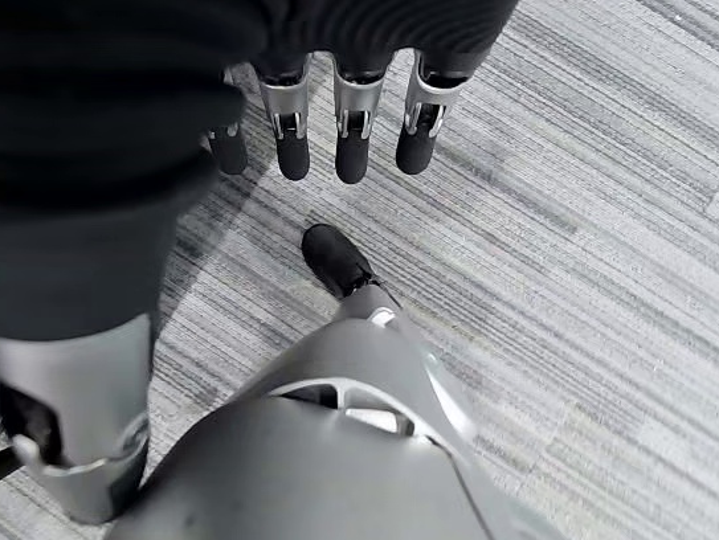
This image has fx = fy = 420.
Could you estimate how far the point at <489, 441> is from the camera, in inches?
About 22.6 inches.
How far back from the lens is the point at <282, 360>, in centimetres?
About 13.5 centimetres.
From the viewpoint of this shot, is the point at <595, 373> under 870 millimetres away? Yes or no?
Yes.
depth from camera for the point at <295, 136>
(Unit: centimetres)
About 15.8 centimetres.
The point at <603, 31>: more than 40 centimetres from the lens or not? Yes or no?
Yes.
